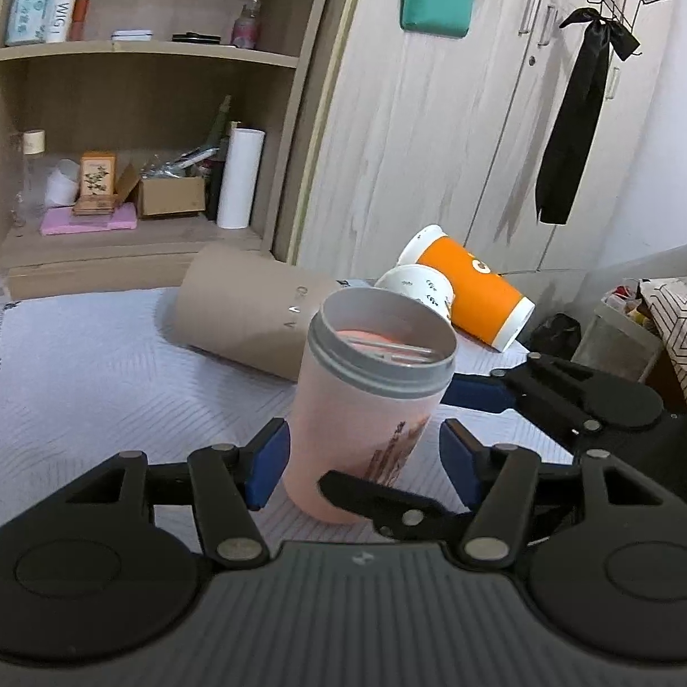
check: width of the pink cup seen at (362, 407) < 2.8 centimeters? Reply YES or NO.
NO
Which lies at the greater depth: the wardrobe seen at (438, 129) or the orange paper cup seen at (491, 310)?
The wardrobe
How far is it from the wardrobe seen at (438, 129) over to the beige cup seen at (246, 307)?
55.6 centimeters
